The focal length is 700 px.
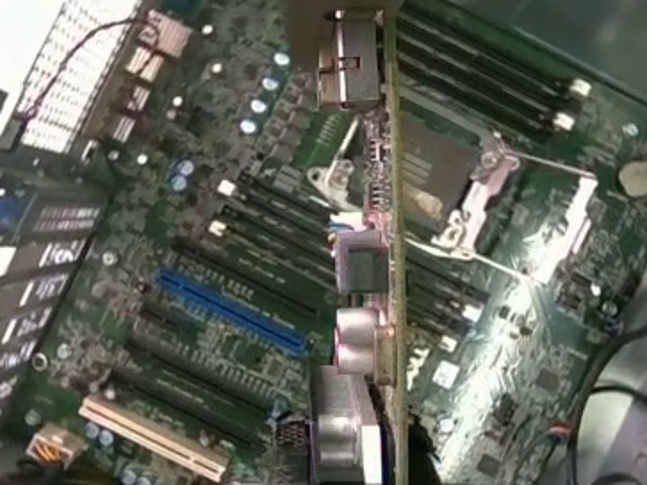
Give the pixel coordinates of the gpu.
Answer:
[366, 314]

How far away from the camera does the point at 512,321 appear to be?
0.39 metres

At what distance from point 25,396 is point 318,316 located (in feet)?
0.56

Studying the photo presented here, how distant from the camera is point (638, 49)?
32.7 cm

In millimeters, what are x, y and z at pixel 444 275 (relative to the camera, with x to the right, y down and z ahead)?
(67, 18, 391)

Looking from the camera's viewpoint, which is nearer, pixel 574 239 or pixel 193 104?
pixel 574 239

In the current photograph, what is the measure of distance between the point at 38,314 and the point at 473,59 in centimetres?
27.1

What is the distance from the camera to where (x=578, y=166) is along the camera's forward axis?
391 millimetres

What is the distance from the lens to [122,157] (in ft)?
1.27

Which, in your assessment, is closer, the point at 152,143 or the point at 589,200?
the point at 589,200

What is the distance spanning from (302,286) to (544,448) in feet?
0.54

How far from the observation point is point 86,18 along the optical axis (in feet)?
0.97

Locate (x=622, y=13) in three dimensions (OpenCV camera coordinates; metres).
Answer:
(0.128, -0.098, 0.297)

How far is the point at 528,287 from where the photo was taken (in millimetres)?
392

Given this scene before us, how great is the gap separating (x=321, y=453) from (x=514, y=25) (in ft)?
1.05

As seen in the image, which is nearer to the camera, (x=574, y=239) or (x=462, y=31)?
(x=574, y=239)

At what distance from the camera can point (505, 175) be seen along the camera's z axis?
1.248ft

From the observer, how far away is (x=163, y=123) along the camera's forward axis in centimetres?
38.7
